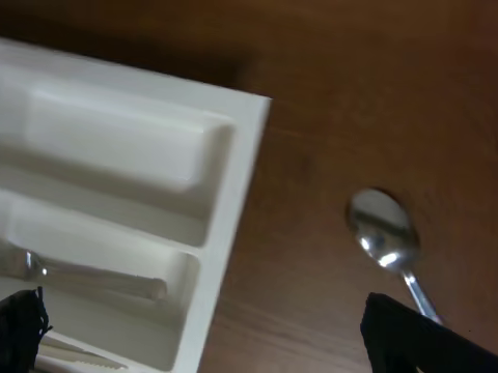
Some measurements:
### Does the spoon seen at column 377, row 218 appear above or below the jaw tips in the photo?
above

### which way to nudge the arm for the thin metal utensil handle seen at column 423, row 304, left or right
right

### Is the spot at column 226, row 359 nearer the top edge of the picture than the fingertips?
no

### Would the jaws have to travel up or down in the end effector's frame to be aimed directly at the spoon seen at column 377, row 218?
down

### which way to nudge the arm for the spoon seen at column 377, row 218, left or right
right

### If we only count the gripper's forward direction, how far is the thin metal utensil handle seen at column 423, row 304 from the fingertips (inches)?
~5.0 inches

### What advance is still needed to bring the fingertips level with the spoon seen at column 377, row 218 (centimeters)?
~15.9 centimeters

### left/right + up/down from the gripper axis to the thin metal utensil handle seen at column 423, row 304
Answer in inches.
right 6.9 inches; down 4.8 inches

